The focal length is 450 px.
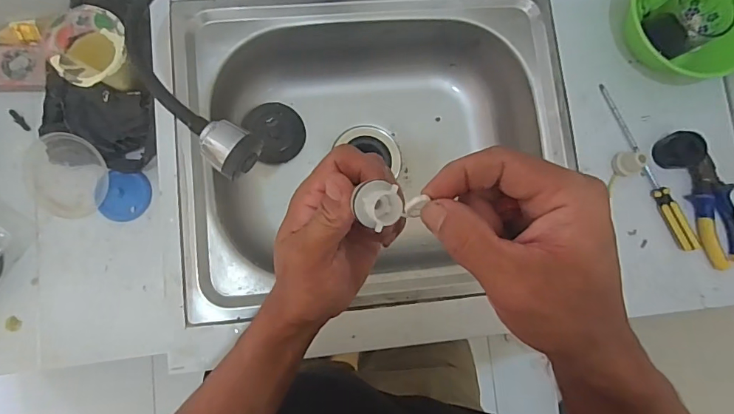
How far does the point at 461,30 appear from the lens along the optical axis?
633 millimetres

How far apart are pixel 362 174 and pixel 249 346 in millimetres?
143

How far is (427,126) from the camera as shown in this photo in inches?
27.88

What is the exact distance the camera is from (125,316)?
62.1 cm

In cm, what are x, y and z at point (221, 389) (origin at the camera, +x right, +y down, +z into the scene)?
(-10.1, 12.6, 30.6)

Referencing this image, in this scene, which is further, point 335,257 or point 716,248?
point 716,248

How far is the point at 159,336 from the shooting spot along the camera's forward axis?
614 mm

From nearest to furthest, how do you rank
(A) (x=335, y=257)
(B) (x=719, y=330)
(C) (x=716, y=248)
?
(A) (x=335, y=257) < (C) (x=716, y=248) < (B) (x=719, y=330)

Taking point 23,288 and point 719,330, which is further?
point 719,330

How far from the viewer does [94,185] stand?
1.996 ft

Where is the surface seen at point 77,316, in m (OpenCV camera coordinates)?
(-0.411, 0.154, 0.610)

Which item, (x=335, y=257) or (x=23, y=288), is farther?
(x=23, y=288)

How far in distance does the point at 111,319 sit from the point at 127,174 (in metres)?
0.209

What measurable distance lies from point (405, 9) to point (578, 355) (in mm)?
527

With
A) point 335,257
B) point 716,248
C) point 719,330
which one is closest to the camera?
point 335,257

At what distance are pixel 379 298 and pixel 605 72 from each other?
1.394 feet

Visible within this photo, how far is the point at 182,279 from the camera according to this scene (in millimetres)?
507

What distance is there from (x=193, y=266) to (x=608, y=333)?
42.9cm

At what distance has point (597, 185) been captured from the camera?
215mm

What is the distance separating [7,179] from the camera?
23.98 inches

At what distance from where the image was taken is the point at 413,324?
1.809ft

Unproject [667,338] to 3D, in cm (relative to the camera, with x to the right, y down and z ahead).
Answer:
(49.9, 21.8, 78.6)

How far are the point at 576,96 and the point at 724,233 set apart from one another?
9.91 inches
